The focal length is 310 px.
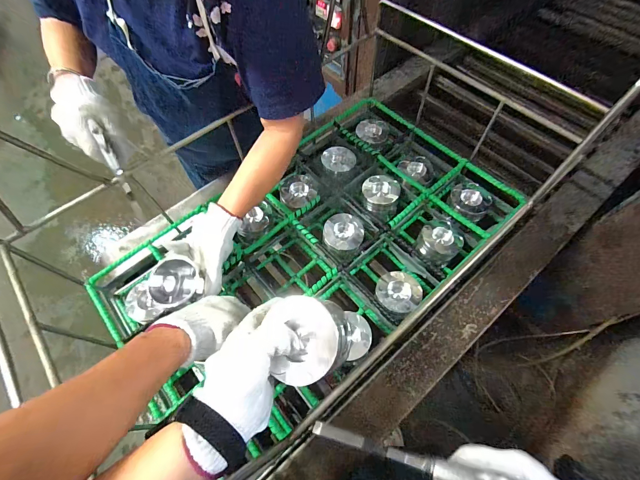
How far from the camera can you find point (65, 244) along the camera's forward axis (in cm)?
160.6

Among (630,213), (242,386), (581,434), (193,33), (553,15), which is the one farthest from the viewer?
(553,15)

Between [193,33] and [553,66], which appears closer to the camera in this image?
[193,33]

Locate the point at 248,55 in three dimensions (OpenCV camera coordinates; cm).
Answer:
(-11.4, -29.5, 49.1)

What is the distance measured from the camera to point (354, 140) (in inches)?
30.07

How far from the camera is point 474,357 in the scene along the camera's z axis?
47.35 inches

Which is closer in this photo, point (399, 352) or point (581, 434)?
point (399, 352)

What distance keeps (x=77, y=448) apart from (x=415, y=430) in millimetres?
1013

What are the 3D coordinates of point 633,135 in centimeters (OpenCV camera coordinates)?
(77.5, -25.8, 75.9)

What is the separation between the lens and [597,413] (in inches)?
38.30

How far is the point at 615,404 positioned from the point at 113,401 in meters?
1.358

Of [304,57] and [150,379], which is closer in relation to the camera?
[150,379]

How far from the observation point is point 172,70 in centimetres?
50.5

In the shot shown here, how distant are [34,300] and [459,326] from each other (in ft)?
5.569

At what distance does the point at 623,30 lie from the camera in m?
1.053

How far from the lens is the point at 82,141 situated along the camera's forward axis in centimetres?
48.2

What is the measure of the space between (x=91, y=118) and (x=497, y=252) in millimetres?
800

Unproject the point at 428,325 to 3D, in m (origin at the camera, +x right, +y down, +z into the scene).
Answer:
(0.212, 0.167, 0.602)

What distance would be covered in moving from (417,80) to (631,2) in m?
0.797

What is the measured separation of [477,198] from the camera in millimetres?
688

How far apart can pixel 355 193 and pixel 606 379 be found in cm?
111.7

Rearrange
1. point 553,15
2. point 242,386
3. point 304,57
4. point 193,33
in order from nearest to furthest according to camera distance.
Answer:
point 242,386, point 193,33, point 304,57, point 553,15

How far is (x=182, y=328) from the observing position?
14.68 inches
